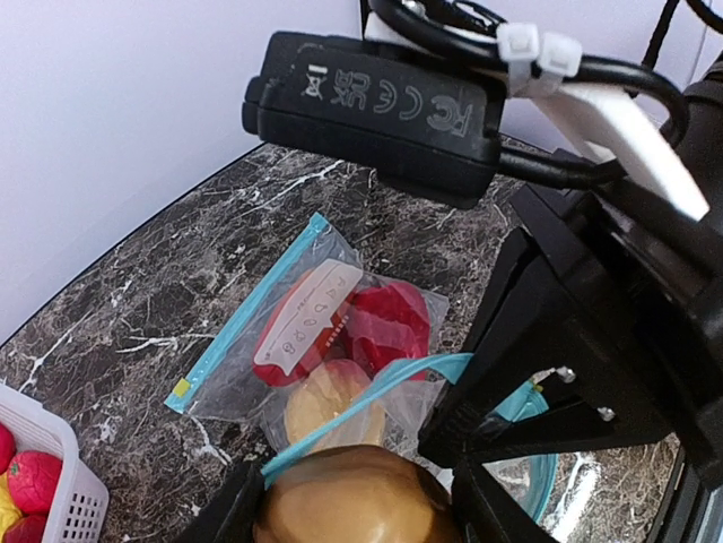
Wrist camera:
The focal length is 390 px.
Q: Identify the one closer to the camera: the spot at pixel column 254, row 335 or the spot at pixel column 211, row 145. Answer in a sentence.
A: Of the spot at pixel column 254, row 335 and the spot at pixel column 211, row 145, the shallower in depth is the spot at pixel column 254, row 335.
Q: Between the spot at pixel column 52, row 106 and the spot at pixel column 279, row 186, what's closest to the camera? Answer in a sentence.
A: The nearer to the camera, of the spot at pixel column 52, row 106 and the spot at pixel column 279, row 186, is the spot at pixel column 52, row 106.
Q: Please tell me the depth of the spot at pixel column 278, row 23 as seen from the camera. Answer in a sentence.
A: As far as I can tell, the spot at pixel column 278, row 23 is 55.5 cm from the camera.
Q: Tell which is farther away: the spot at pixel column 163, row 125 or the spot at pixel column 303, row 332. Answer in a sentence.
A: Of the spot at pixel column 163, row 125 and the spot at pixel column 303, row 332, the one with the larger depth is the spot at pixel column 163, row 125.
Q: Length of the straight line joining the spot at pixel column 211, row 145 and the spot at pixel column 52, row 106? Answer in a sentence.
A: A string stretched from the spot at pixel column 211, row 145 to the spot at pixel column 52, row 106 would measure 27.4 cm.
